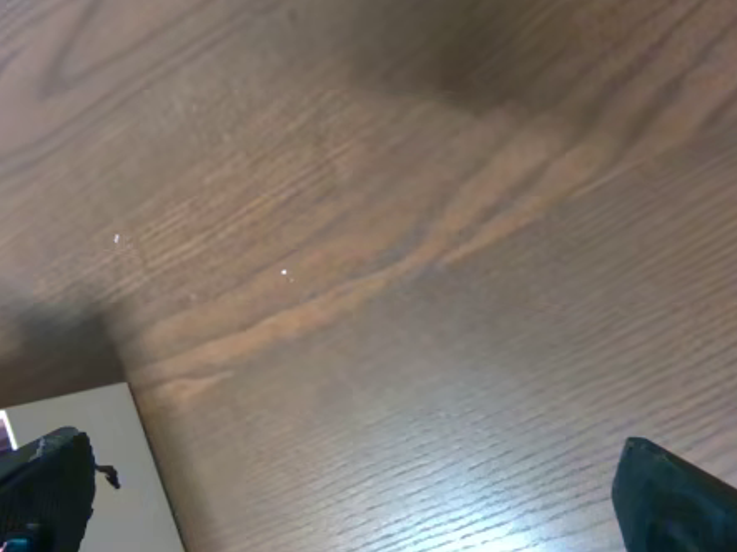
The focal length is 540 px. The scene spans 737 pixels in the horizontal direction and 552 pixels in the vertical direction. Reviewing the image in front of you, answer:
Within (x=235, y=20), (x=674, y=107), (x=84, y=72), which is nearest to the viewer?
(x=674, y=107)

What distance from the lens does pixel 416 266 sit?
30.1 centimetres

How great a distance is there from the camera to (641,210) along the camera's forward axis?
0.892 ft

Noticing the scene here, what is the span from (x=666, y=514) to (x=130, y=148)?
363mm

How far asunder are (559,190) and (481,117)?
2.26 inches

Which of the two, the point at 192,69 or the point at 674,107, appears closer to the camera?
the point at 674,107

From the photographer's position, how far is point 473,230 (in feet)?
0.963

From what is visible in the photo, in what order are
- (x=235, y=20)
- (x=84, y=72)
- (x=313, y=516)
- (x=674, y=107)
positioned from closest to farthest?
(x=674, y=107), (x=313, y=516), (x=235, y=20), (x=84, y=72)

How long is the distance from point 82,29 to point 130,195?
0.423 ft

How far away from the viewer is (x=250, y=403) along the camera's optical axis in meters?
0.325

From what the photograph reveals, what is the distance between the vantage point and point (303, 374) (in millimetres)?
316

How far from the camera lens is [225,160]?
336 millimetres

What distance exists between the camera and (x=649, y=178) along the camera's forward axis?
0.890 ft

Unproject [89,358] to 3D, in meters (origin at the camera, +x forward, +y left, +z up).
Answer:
(0.359, 0.190, -0.056)

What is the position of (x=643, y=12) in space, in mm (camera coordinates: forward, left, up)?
(275, -137, 132)

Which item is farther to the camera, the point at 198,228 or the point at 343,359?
the point at 198,228

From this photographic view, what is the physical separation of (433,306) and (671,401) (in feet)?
0.407

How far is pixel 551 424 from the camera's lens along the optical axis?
279 millimetres

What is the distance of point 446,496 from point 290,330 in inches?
5.01

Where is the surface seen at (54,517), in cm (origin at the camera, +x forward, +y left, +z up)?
(8.3, 5.0, -3.8)

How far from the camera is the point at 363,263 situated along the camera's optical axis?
0.309 meters

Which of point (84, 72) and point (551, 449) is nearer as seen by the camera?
point (551, 449)

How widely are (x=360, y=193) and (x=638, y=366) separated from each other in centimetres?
17.1
